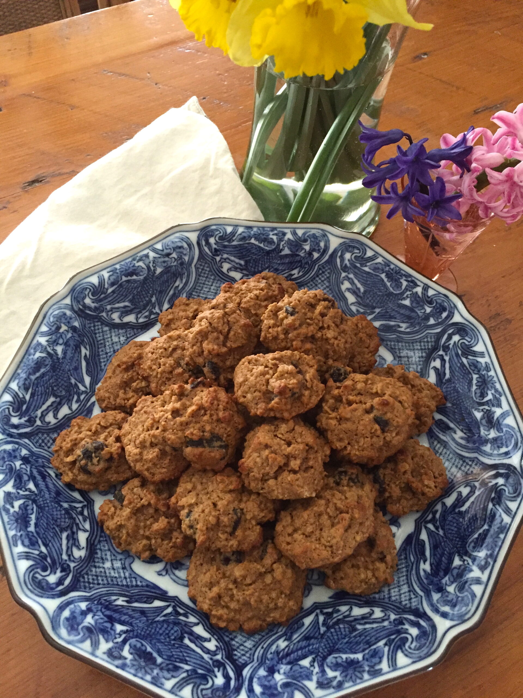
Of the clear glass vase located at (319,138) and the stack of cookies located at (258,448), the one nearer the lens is the stack of cookies.
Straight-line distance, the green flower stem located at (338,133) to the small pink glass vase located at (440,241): 0.10 meters.
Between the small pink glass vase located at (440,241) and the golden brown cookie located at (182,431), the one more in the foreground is the golden brown cookie.
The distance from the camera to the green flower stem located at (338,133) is 0.50 meters.
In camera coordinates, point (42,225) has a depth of 0.58 meters.
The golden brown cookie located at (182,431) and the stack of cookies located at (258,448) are 0.04 meters apart.
